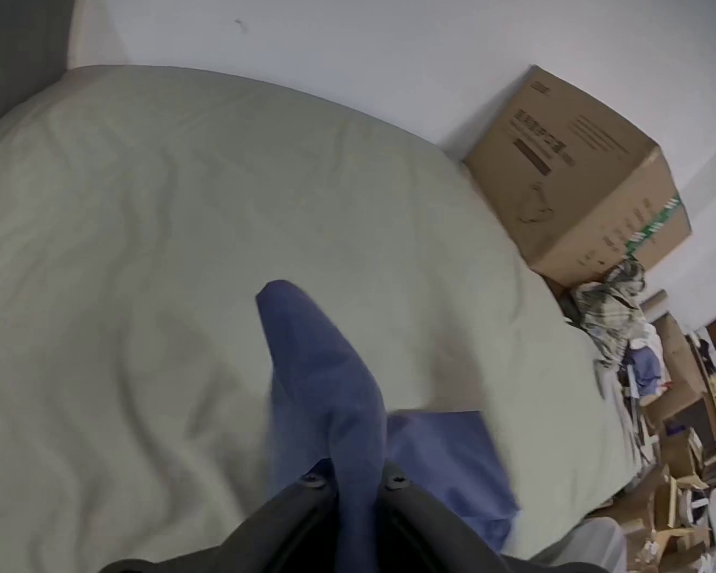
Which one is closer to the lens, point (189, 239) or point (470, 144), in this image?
Point (189, 239) is in front.
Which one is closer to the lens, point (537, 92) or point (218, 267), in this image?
Point (218, 267) is in front.
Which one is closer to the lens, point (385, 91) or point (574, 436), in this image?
Point (574, 436) is in front.
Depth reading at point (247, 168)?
Point (247, 168) sits about 47.7 centimetres away.
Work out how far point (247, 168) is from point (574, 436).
I get 76.4 centimetres.
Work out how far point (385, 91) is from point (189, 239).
Estimated: 89.4 centimetres.
